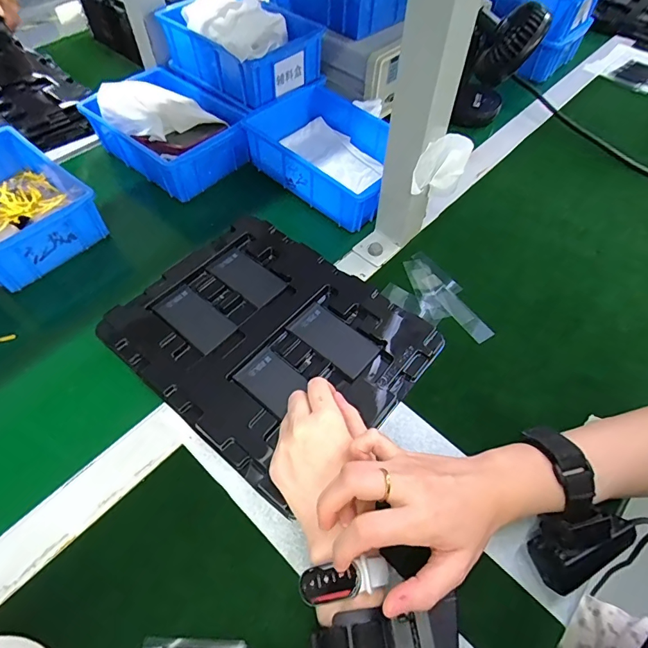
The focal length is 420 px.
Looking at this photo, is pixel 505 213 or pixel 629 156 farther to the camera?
pixel 629 156

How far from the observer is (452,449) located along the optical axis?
36.7 cm

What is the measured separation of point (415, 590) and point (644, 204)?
2.022 feet

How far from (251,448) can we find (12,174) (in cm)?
50.0

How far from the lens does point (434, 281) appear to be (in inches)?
18.82

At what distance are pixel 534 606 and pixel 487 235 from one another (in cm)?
38.8

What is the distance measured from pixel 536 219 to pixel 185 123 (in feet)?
1.571

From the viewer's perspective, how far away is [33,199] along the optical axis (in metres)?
0.517

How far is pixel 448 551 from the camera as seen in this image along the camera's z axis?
264 millimetres

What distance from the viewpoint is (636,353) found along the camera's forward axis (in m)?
0.441

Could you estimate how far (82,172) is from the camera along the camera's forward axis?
804 millimetres

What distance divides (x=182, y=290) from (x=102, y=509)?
0.724 ft

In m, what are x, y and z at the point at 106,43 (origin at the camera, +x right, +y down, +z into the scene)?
(-0.406, -0.523, 0.790)

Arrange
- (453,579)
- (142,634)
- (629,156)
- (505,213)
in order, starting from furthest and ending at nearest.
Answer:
(629,156), (505,213), (142,634), (453,579)

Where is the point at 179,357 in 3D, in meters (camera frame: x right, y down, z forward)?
(-0.139, 0.032, 0.409)

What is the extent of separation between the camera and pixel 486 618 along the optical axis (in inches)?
11.94

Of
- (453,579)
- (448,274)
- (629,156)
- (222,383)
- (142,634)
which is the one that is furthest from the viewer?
(629,156)

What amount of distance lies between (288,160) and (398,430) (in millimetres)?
337

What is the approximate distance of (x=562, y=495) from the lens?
0.299 metres

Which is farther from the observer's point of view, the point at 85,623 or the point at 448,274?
the point at 448,274

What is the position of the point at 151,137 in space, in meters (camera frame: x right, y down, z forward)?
(-0.220, -0.238, 0.541)

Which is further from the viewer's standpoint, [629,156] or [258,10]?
[629,156]

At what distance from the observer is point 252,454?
1.178ft
